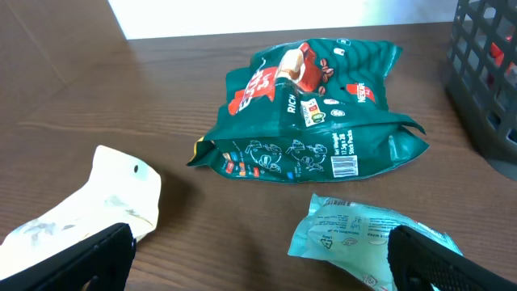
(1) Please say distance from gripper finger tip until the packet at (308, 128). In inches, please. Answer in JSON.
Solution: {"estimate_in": 6}
